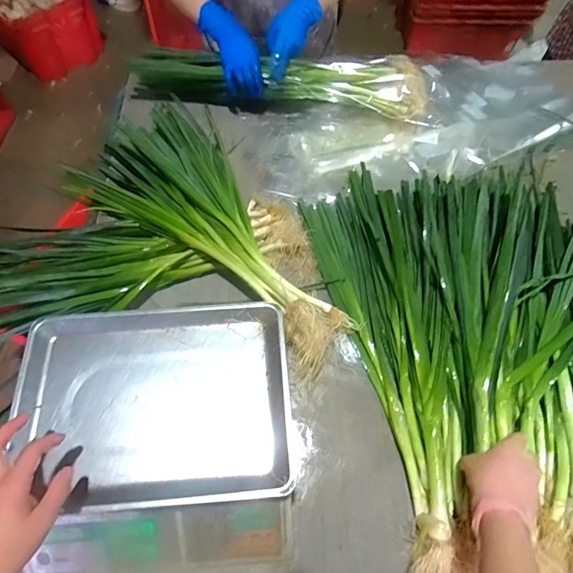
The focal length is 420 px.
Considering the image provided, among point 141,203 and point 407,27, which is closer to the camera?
point 141,203

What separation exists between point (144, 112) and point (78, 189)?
0.754ft

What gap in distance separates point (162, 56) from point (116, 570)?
35.94 inches

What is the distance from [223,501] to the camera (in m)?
0.488

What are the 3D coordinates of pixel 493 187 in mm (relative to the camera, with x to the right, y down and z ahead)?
(403, -194, 812)

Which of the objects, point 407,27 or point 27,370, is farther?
point 407,27

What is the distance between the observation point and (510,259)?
0.648 m

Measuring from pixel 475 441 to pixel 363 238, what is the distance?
1.215 ft

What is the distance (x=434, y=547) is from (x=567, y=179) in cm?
74.4

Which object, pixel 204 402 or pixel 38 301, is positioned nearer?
pixel 204 402

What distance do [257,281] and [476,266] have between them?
1.158 feet

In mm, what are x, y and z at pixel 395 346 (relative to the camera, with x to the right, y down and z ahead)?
(172, 96, 661)

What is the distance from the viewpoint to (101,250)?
742 millimetres

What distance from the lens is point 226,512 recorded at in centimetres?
49.9

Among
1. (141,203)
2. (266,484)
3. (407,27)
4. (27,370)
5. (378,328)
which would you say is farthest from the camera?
(407,27)

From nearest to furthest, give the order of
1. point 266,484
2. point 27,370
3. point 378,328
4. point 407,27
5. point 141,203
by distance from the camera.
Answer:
point 266,484
point 27,370
point 378,328
point 141,203
point 407,27

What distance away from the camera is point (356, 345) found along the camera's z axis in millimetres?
681

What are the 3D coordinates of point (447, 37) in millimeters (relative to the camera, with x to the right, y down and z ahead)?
(741, -1149, 1918)

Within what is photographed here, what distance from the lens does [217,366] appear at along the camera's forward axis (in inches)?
22.00

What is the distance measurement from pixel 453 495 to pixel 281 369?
0.287 m

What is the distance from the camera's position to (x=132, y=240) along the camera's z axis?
0.751 metres

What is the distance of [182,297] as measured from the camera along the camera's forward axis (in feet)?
2.430

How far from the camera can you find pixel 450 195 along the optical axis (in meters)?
0.747
